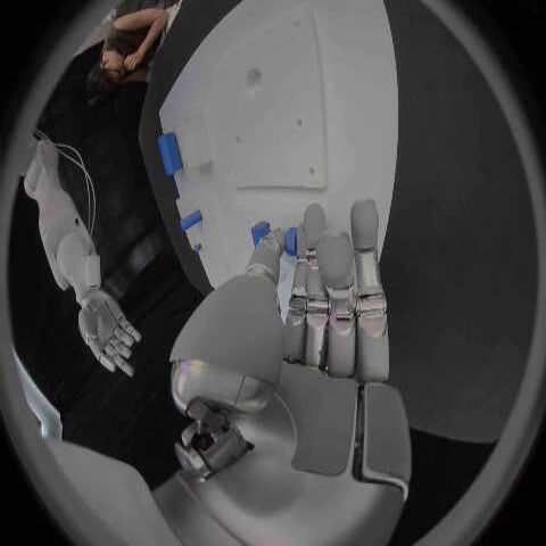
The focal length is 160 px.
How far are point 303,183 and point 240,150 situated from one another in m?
0.074

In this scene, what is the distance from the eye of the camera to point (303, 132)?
0.308 ft

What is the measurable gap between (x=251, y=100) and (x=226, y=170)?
8.0 cm

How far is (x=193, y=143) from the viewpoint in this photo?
152 millimetres

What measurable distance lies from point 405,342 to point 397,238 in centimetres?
10.4

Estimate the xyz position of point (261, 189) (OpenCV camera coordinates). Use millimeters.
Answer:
(-16, -70, 153)

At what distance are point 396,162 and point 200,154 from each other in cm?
21.0

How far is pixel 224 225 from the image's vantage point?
229 mm

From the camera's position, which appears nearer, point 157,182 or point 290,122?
point 290,122

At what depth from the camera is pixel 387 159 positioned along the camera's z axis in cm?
7.6

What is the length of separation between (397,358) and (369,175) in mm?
176

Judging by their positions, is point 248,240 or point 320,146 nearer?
point 320,146

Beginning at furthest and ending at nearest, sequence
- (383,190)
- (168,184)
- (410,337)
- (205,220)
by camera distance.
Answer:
(168,184) > (205,220) > (410,337) > (383,190)

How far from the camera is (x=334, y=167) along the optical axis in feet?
0.330

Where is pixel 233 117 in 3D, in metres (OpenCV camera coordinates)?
(-0.043, -0.124, 0.121)

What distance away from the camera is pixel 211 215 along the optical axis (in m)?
0.230

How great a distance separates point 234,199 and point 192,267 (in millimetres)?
436

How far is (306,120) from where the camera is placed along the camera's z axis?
0.287 ft

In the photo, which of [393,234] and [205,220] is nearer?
[393,234]

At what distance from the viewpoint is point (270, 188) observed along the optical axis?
14.5 centimetres

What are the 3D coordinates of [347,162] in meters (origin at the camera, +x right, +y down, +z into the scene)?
(0.052, -0.064, 0.093)

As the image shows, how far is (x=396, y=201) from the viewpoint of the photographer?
8.6 centimetres

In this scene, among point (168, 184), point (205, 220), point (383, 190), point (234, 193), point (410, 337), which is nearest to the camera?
point (383, 190)
